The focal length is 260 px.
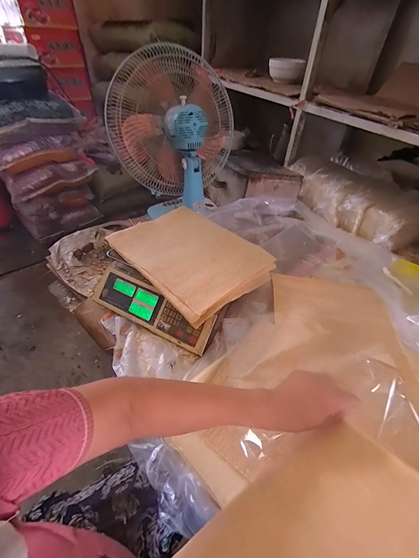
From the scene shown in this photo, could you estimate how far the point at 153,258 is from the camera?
2.130ft

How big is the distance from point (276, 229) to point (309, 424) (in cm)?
73.8

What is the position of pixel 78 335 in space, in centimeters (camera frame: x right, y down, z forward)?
(-59.1, 25.4, 117.3)

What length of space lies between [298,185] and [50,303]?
48.83 inches

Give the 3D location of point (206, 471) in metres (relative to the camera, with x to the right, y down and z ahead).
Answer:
(-0.005, 0.313, 0.424)

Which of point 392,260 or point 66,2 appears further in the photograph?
point 66,2

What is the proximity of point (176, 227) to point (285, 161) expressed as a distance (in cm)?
66.3

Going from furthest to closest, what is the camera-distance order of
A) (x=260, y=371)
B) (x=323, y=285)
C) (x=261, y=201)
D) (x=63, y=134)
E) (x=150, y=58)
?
(x=63, y=134) → (x=261, y=201) → (x=150, y=58) → (x=323, y=285) → (x=260, y=371)

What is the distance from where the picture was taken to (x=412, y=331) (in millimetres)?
608

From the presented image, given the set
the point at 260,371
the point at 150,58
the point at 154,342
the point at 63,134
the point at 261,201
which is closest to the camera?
the point at 260,371

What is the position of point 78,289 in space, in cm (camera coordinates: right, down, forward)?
(-39.1, 3.2, 77.9)

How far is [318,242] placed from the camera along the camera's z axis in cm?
92.5

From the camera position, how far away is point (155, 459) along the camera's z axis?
1.536 ft

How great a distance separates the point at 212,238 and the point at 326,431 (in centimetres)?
49.4

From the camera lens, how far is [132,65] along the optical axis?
2.526ft

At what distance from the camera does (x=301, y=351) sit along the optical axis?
54.6 cm

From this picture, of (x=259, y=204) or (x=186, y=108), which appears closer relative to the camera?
(x=186, y=108)

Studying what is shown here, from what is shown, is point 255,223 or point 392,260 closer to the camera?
point 392,260

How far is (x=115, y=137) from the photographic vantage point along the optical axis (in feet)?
2.711

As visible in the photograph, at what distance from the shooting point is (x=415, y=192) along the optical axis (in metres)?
0.956

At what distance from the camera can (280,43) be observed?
1284 millimetres

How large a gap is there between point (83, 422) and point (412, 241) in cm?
111.8

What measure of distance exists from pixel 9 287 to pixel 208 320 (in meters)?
1.308
